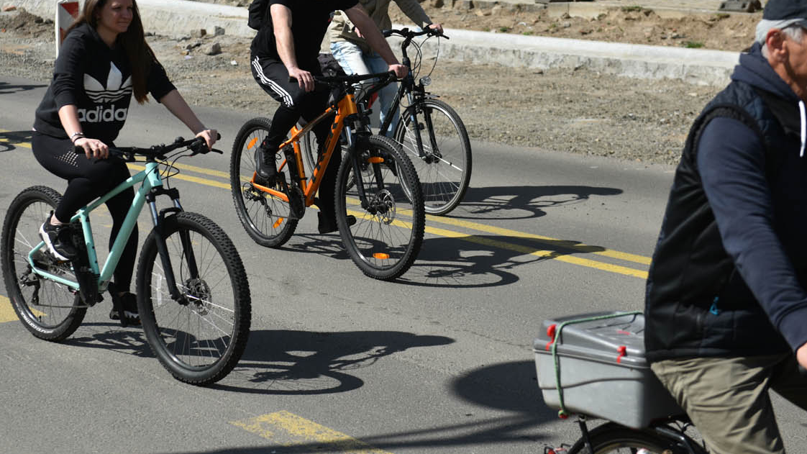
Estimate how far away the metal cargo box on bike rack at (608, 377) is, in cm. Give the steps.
Edge pixels: (543, 398), (674, 399)
Real size: about 31.4 cm
Apparent size = sqrt((674 - 543)^2 + (399 - 398)^2) = 131 px
Focal length: about 1310 px
Depth = focal length * real size / apparent size = 1310 * 31.4 / 131 = 314.0 cm
